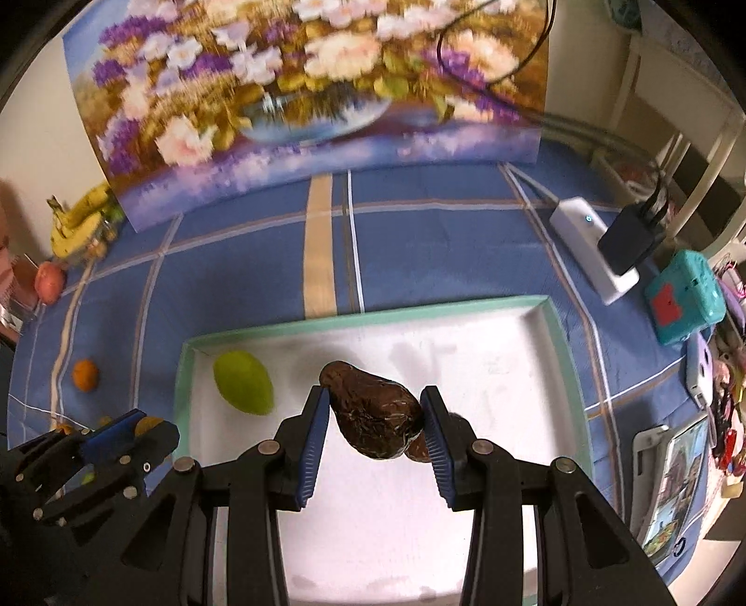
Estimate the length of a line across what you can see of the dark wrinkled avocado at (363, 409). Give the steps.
True span ≈ 3.0 cm
Edge pixels: (342, 434), (388, 380)
Span in pixels = √((388 - 342)² + (434 - 380)²) = 71 px
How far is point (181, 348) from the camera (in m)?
0.225
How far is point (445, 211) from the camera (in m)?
0.268
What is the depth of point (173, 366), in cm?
21.8
